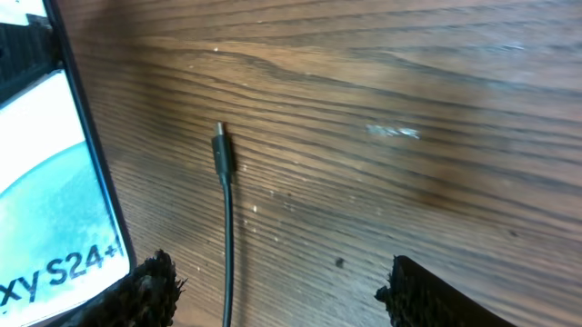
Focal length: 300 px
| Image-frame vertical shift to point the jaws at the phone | up |
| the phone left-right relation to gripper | left |
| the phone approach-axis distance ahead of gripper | 0.049 m |
